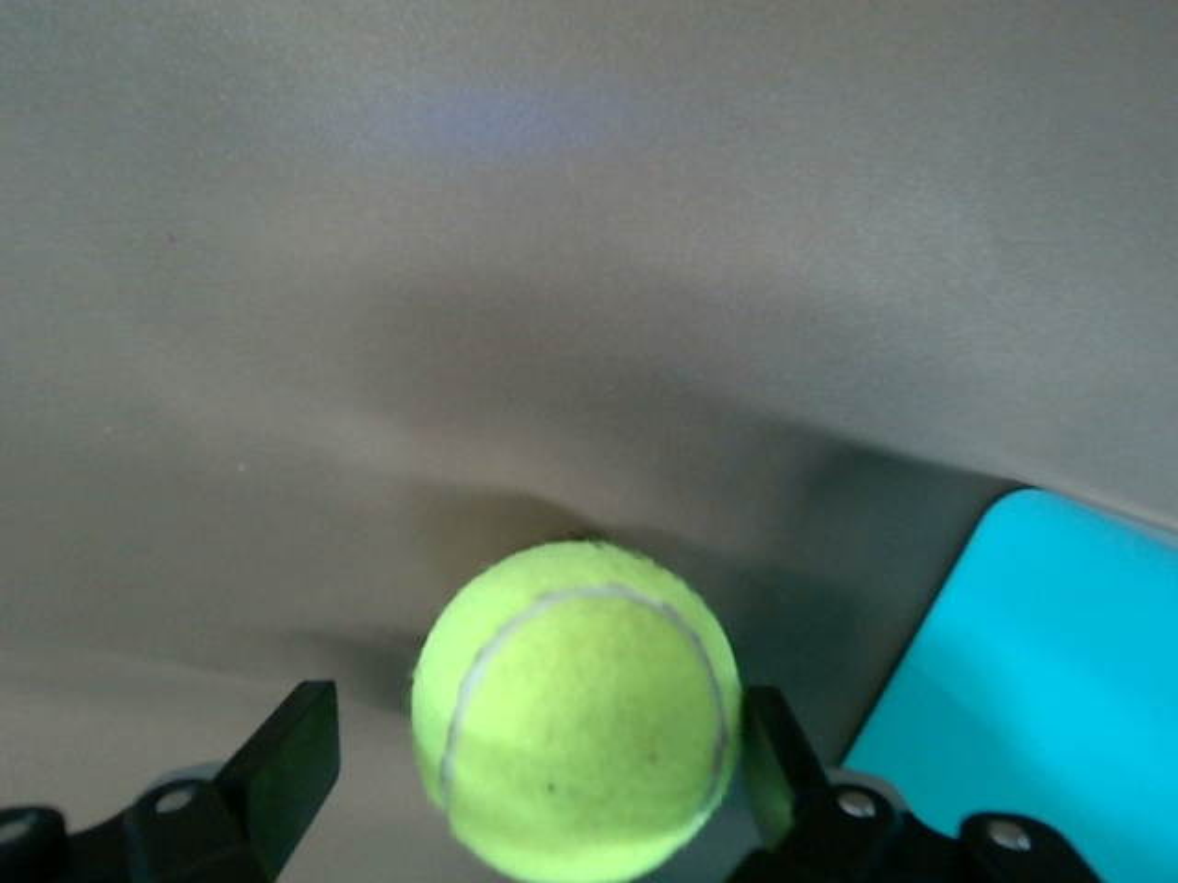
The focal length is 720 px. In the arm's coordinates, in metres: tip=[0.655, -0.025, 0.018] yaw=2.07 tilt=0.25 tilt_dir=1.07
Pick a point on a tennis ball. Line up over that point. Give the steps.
Tennis ball: at (578, 685)
Where the gripper would land: (546, 703)
Offset right in the picture ~ 0.004 m
Offset up in the picture ~ 0.028 m
Picture right, in the arm's axes = (cos(yaw), sin(yaw)) = (cos(2.07), sin(2.07)) = (-0.479, 0.878)
Picture up, in the arm's axes = (-sin(yaw), cos(yaw)) = (-0.878, -0.479)
Move = offset right * picture right + offset up * picture up = 0.004 * (-0.479, 0.878) + 0.028 * (-0.878, -0.479) = (-0.027, -0.010) m
Goal = tip + move = (0.655, -0.025) + (-0.027, -0.010) = (0.628, -0.035) m
Length of the move = sqrt((-0.027)**2 + (-0.010)**2) = 0.029 m
Lined up already (within 0.02 m)? 0.029 >= 0.02, so no
